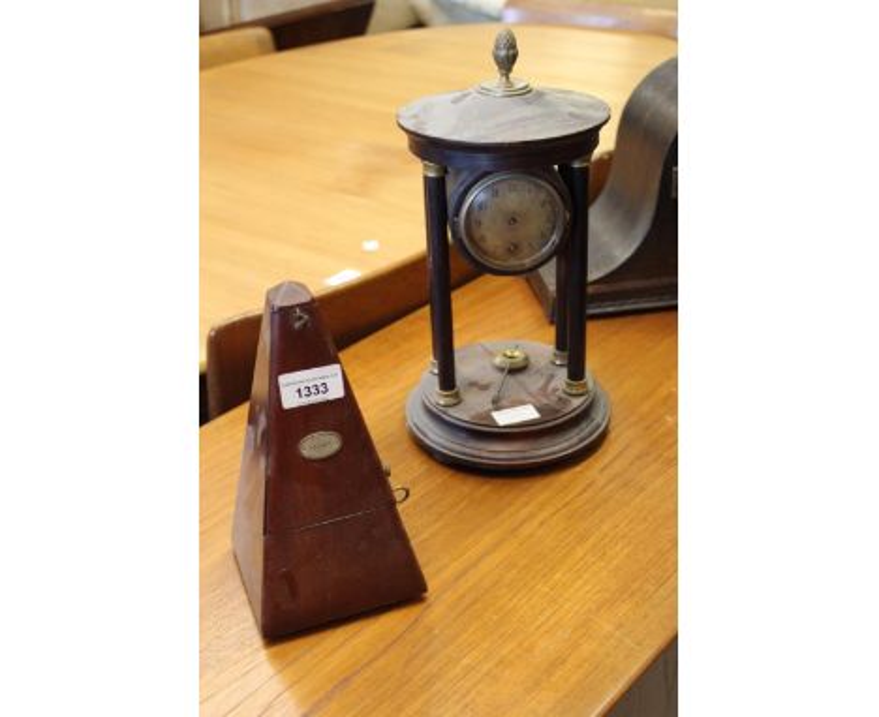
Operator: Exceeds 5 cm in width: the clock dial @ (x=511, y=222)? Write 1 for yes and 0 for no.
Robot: 1
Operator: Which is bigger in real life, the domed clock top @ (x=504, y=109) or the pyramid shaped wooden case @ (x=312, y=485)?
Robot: The pyramid shaped wooden case
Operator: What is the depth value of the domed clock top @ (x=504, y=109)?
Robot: 113 cm
